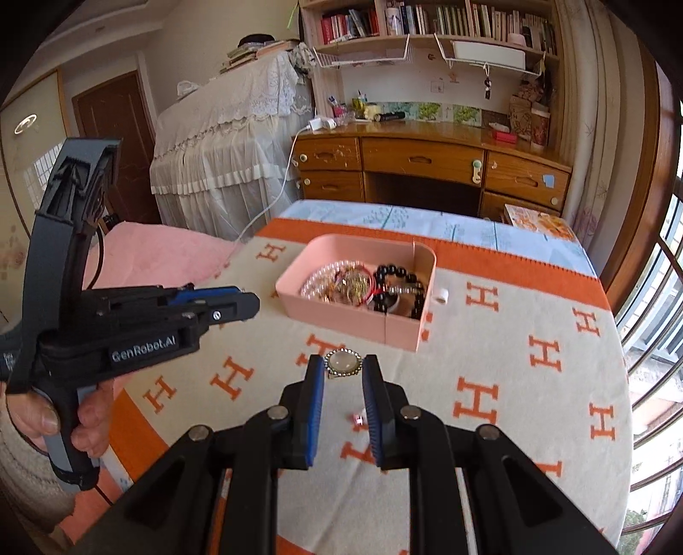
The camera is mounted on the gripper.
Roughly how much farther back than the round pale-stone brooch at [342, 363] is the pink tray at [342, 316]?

15.0 cm

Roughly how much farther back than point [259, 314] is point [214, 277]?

7.9 cm

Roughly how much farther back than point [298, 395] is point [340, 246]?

28.8 cm

